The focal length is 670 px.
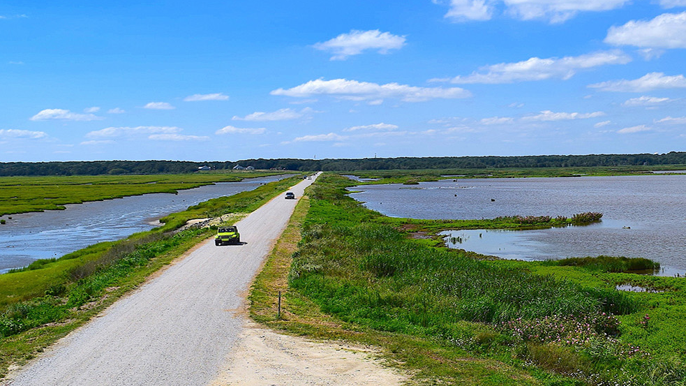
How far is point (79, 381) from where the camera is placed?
22.0 meters

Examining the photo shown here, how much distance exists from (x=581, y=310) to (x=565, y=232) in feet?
142

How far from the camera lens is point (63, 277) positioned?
149ft

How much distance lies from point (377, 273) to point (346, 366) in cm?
1884

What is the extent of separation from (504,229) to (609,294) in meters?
42.8

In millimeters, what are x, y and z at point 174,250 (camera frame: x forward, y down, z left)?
(54049, 4246, 12305)

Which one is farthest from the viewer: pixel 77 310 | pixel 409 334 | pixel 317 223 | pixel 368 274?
pixel 317 223

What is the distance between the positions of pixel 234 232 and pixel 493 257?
2067cm

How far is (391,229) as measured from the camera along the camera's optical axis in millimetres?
65568

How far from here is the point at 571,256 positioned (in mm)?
53103

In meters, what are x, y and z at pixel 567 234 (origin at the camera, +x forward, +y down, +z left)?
(68.50, 4.49, -23.73)

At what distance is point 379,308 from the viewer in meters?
31.5

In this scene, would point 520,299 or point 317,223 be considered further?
point 317,223

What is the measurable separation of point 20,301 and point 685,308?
33673 mm

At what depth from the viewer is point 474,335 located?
84.4ft

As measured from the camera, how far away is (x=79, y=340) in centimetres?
2716

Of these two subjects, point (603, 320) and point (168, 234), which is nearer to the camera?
point (603, 320)

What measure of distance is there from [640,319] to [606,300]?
2.84 meters

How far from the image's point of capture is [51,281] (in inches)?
1790

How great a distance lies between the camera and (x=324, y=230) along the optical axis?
59265 mm

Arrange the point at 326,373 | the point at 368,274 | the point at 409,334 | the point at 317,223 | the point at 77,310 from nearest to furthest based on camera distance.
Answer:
the point at 326,373, the point at 409,334, the point at 77,310, the point at 368,274, the point at 317,223

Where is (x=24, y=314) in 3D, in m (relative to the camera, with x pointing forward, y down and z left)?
(31.68, 5.08, 13.17)
